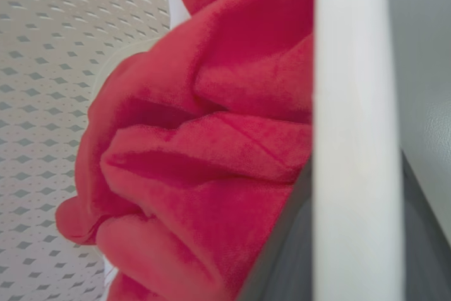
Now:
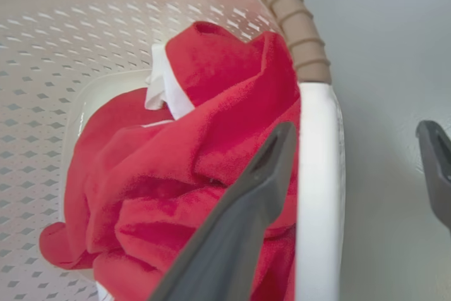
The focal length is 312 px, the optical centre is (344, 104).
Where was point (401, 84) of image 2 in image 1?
out of view
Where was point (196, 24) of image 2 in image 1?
moved
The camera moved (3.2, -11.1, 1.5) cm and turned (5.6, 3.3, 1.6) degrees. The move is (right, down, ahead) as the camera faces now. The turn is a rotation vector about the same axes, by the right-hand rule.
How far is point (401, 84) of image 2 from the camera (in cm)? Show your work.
Match in image 1: out of view, so can't triangulate
Depth by eye: about 21.5 cm
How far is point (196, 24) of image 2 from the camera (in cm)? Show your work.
Match in image 1: it moved, so can't triangulate
Depth by eye: about 15.0 cm
